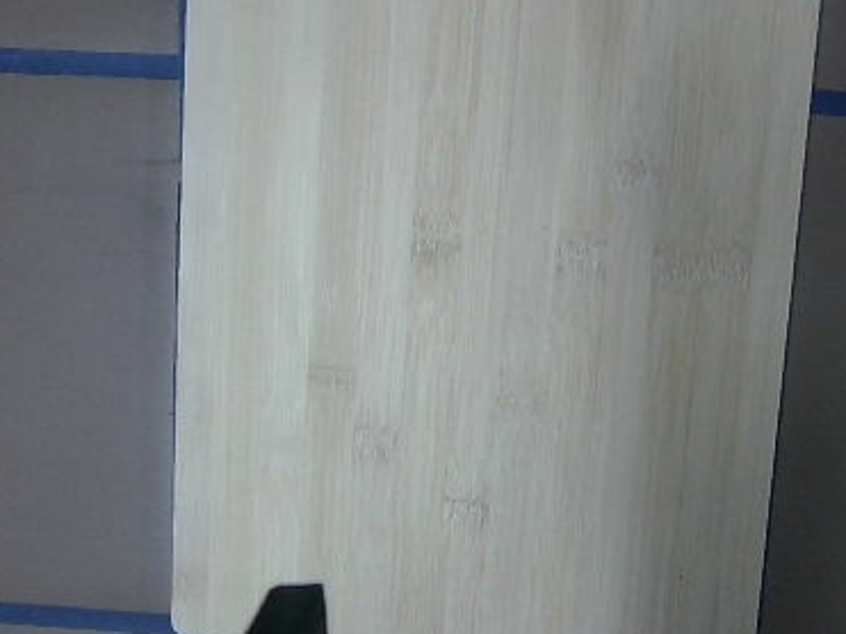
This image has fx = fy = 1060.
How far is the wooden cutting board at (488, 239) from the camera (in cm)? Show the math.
Real span ≈ 24.3 cm
Edge pixels: (181, 217), (793, 262)
Span in the image = √((793 - 181)² + (262 - 217)²) = 614 px
Distance = focal length · real span / span in the image = 1060 · 24.3 / 614 = 42.0 cm
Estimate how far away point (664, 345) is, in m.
0.423
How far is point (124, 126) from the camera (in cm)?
42.4
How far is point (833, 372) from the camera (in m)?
0.433
